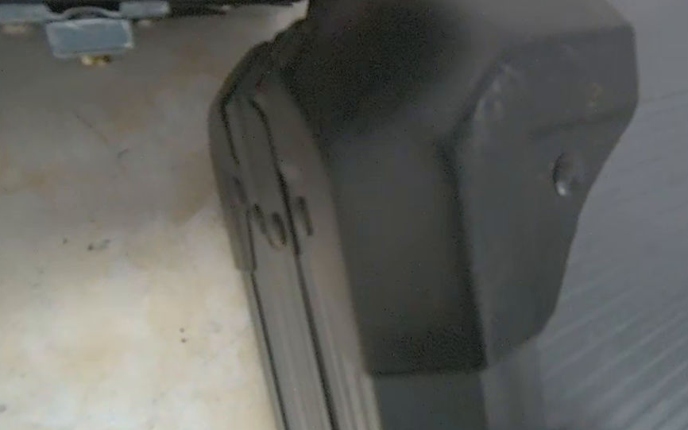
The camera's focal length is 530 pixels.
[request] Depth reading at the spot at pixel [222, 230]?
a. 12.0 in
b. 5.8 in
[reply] b
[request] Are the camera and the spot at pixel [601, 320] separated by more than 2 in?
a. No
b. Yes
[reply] b
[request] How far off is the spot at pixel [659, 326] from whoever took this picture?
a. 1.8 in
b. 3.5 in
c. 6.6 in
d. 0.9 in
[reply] b
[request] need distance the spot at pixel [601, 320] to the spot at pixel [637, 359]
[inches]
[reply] 0.5 in.
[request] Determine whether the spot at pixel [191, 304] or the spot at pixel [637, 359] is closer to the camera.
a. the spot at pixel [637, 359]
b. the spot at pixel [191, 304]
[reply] a
